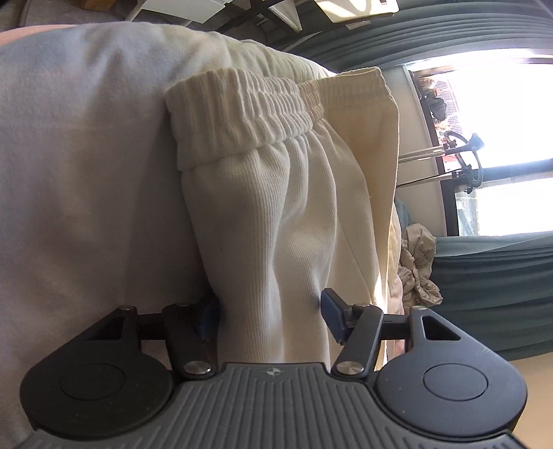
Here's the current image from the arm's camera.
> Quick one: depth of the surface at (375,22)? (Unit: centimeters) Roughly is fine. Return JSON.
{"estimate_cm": 114}
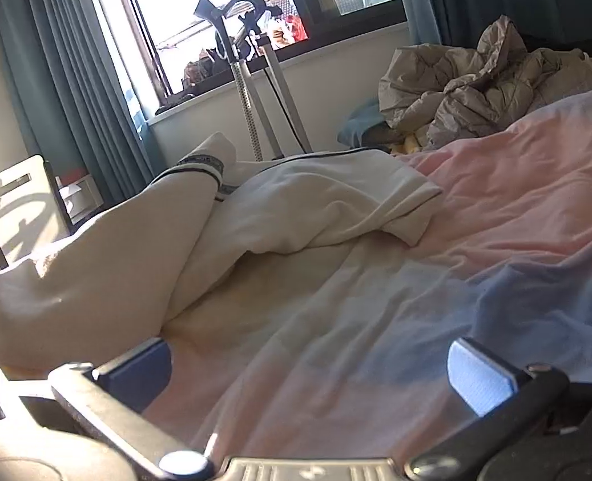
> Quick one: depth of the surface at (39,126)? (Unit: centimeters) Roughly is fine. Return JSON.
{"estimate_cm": 175}
